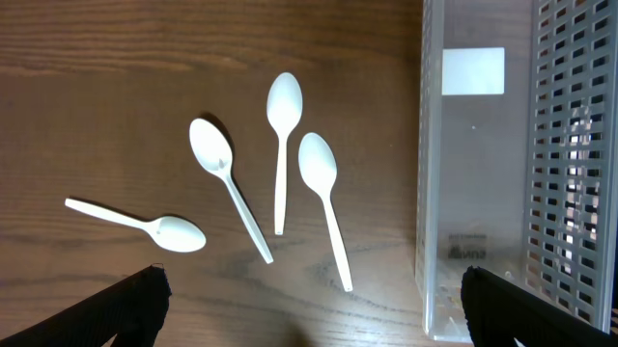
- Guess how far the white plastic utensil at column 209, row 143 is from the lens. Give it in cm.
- 32.4cm
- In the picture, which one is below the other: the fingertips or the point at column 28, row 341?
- the point at column 28, row 341
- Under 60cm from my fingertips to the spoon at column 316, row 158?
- yes
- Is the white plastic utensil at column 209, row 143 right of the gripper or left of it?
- left
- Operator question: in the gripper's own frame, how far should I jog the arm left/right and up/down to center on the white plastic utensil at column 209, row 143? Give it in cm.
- 10.5cm left, 4.2cm down
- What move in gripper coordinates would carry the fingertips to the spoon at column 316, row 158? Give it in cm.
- 0.5cm right, 5.6cm down, 22.7cm forward
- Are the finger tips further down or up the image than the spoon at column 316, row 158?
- down
